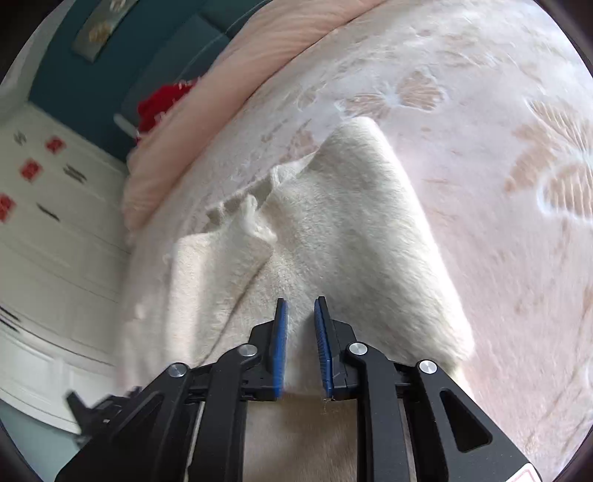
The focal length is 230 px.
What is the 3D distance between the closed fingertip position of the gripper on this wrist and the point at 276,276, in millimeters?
30

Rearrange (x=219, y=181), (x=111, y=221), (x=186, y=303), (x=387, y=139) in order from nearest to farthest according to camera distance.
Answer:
(x=387, y=139)
(x=186, y=303)
(x=219, y=181)
(x=111, y=221)

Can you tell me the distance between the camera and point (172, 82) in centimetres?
101.3

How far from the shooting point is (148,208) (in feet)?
2.293

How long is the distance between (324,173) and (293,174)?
37mm

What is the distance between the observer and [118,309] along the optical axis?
2.001ft

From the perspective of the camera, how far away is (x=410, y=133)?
0.465 ft

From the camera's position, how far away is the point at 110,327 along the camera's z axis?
36.54 inches

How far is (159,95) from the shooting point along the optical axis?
0.779 meters

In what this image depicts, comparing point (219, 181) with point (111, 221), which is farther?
point (111, 221)

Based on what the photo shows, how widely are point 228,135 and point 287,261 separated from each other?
46.3 centimetres

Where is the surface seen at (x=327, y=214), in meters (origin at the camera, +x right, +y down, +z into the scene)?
(0.017, -0.020, 0.133)

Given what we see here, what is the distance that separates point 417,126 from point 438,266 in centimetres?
12.0

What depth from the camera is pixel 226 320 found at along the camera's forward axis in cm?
16.7

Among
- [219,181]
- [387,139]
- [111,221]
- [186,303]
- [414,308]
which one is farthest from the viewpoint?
[111,221]

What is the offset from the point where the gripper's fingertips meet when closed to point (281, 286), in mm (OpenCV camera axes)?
(-11, -14, 11)

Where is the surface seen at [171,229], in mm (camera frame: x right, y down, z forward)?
(-273, -42, 441)

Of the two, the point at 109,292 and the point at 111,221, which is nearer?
the point at 109,292

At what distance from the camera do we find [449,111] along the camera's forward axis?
0.406 feet

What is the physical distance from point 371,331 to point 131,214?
3.054ft

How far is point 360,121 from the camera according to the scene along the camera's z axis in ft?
0.438

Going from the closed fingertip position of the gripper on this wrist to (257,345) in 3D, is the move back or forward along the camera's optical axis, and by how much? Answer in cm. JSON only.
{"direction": "back", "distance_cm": 4.7}

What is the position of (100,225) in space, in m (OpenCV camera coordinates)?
(-1.379, -0.169, 1.159)

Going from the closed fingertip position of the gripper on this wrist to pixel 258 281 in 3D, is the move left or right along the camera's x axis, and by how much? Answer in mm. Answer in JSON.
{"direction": "left", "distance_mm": 29}

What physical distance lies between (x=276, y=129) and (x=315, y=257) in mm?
248

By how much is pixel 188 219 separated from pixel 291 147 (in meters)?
0.244

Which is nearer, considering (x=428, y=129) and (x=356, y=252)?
(x=356, y=252)
